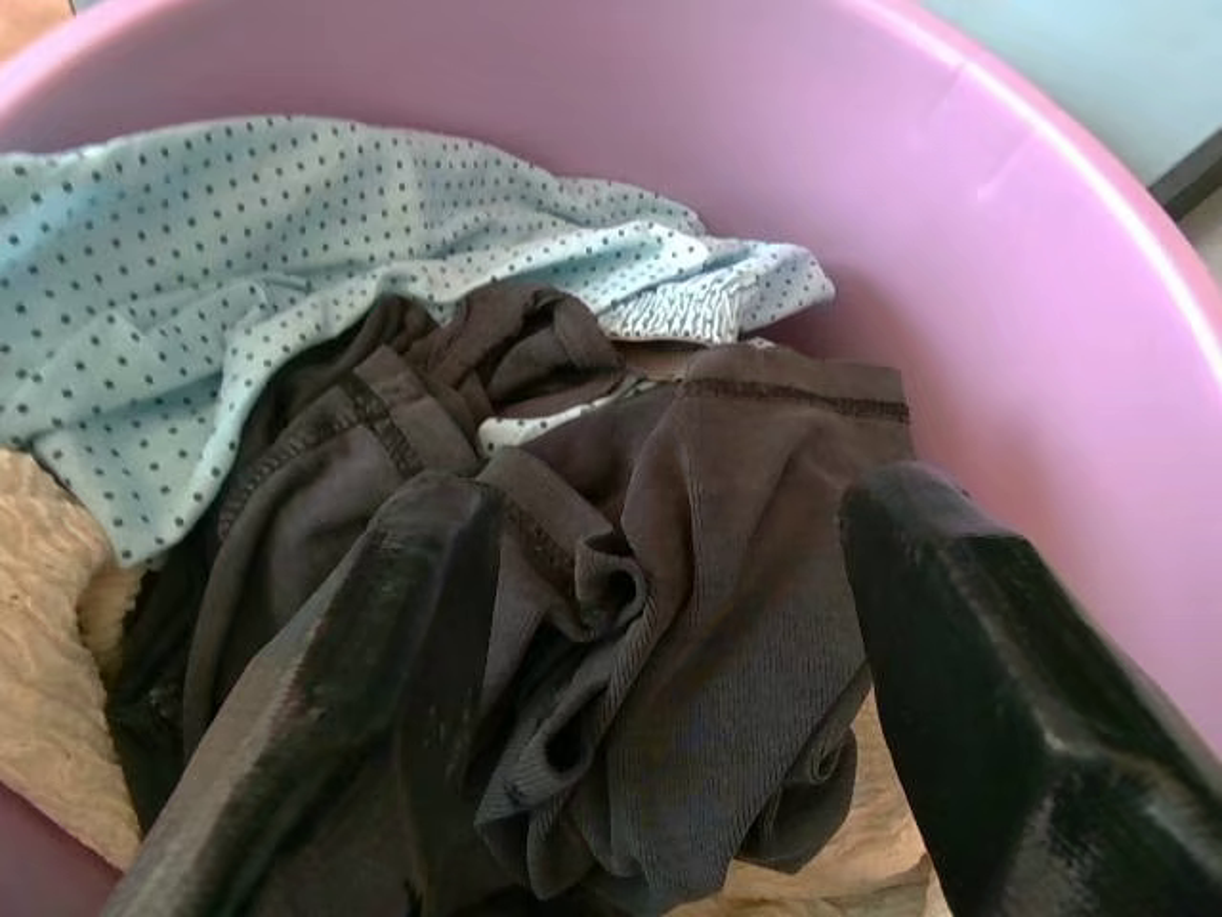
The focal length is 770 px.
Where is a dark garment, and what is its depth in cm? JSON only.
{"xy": [388, 402], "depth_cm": 18.4}
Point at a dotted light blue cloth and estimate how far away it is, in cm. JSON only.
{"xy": [176, 258], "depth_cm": 18.9}
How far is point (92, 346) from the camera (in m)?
0.17
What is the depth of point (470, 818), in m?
0.15
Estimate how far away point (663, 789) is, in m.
0.14
